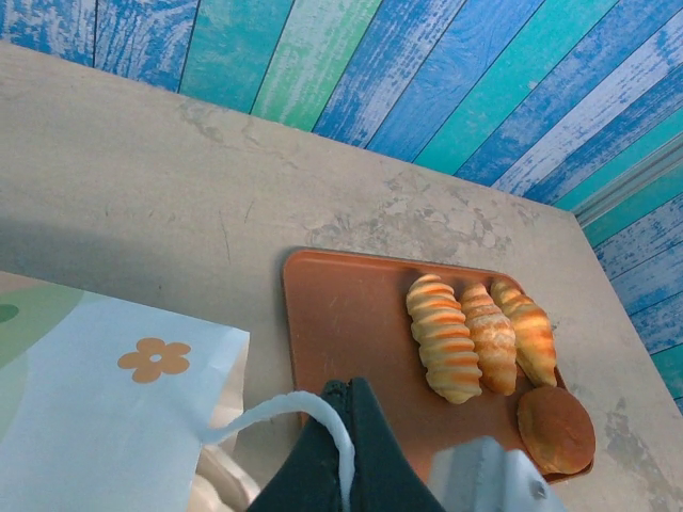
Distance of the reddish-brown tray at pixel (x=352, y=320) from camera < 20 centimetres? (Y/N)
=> N
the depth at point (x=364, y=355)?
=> 43.1 centimetres
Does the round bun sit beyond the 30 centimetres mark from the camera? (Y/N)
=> Y
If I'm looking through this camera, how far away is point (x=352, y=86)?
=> 57.0 centimetres
